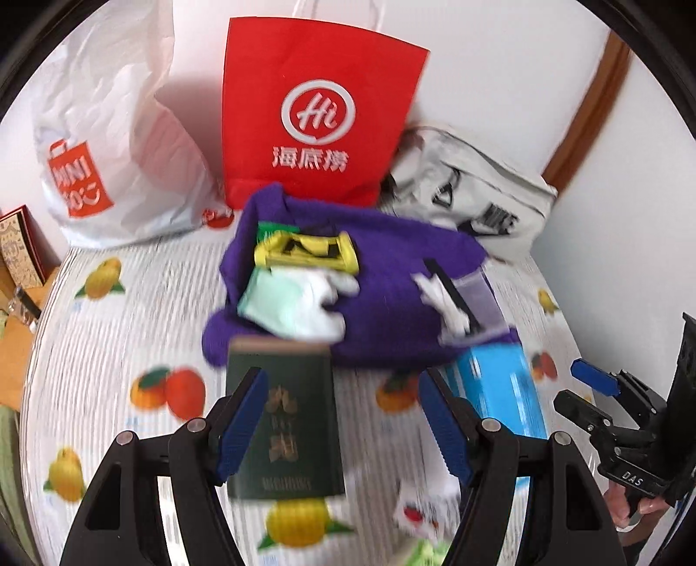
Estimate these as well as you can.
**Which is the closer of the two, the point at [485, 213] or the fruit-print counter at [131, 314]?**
fruit-print counter at [131, 314]

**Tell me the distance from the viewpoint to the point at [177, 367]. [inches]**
8.5

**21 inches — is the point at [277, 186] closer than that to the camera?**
yes

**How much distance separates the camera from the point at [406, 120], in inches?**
11.0

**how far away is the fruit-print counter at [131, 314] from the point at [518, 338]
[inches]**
18.5

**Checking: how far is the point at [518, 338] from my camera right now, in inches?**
11.6

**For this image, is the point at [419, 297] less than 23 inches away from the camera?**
yes

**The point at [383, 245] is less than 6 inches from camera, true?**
no

